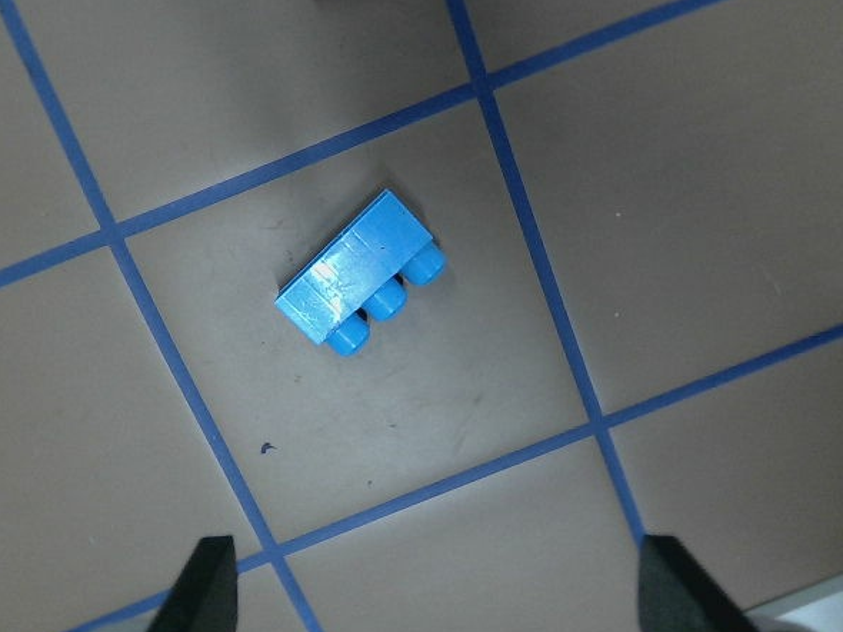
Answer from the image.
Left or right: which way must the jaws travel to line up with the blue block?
Easy: left.

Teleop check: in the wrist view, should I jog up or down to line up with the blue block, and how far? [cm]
7.0 cm up.

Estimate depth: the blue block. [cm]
38.4 cm from the camera.

